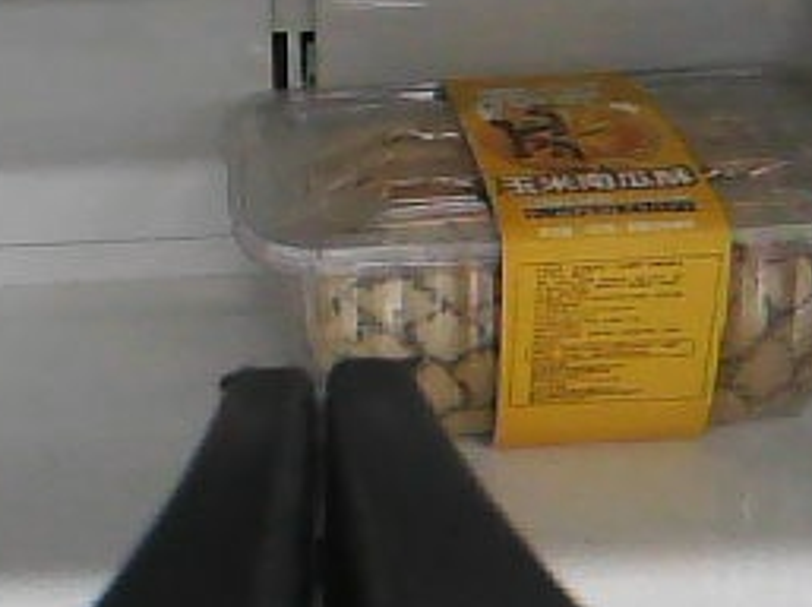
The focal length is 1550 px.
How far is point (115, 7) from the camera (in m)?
0.631
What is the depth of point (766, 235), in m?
0.491
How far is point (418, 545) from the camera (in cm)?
8.9
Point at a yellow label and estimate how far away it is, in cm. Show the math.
Pixel: (611, 219)
Edge pixels: (505, 267), (727, 236)
Span in pixels = sqrt((727 - 505)**2 + (267 - 236)**2) = 224 px
True span ~ 7.0 cm
Distance = focal length * true span / span in pixels = 1550 * 7.0 / 224 = 48.4 cm
